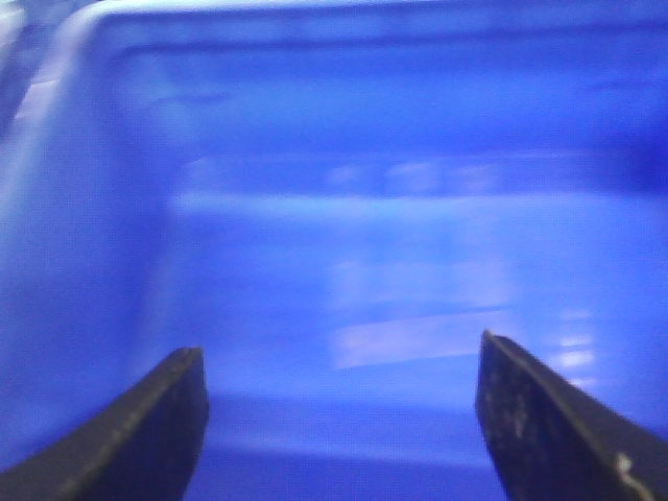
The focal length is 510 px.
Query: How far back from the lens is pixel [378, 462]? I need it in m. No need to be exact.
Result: 0.32
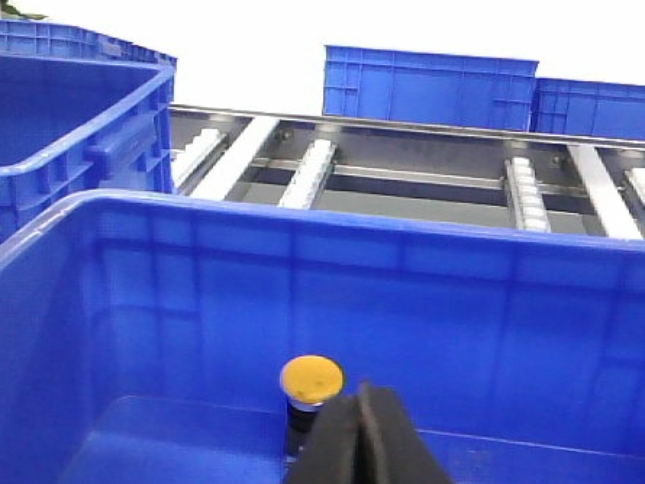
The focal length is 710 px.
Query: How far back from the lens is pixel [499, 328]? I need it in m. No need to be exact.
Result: 0.44
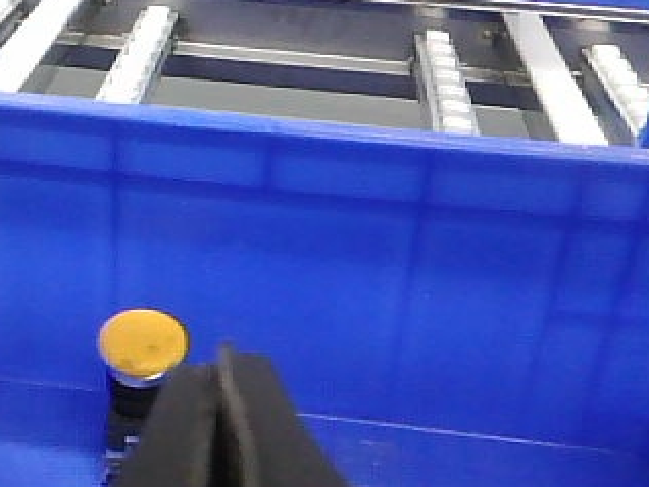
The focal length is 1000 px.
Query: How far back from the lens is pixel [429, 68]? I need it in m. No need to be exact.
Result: 0.91
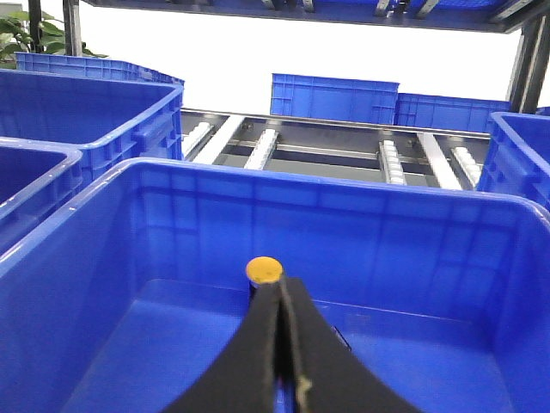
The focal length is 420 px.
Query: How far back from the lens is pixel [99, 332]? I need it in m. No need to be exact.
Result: 0.41
